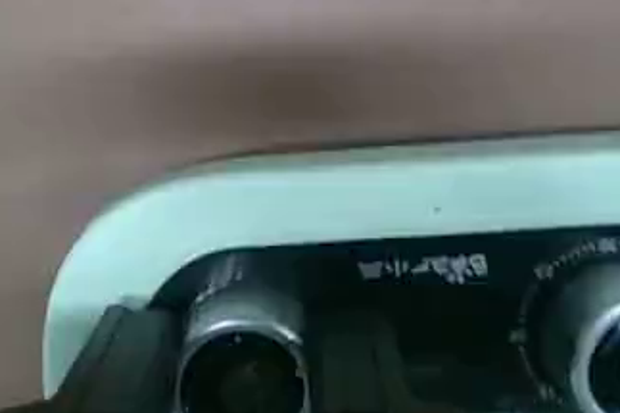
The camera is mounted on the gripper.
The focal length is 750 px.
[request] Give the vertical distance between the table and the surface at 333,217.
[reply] 5.4 cm
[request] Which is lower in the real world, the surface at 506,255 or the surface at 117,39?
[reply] the surface at 117,39
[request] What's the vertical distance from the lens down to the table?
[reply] 22.1 cm
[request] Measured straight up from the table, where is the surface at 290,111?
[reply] 0.0 cm
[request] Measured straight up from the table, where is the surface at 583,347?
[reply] 7.5 cm
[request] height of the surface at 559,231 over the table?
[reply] 5.6 cm
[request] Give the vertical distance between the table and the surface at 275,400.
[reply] 7.5 cm
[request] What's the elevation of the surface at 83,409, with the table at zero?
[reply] 11.7 cm
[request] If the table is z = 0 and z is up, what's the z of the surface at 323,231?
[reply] 5.5 cm
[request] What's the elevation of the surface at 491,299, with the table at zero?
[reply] 5.6 cm
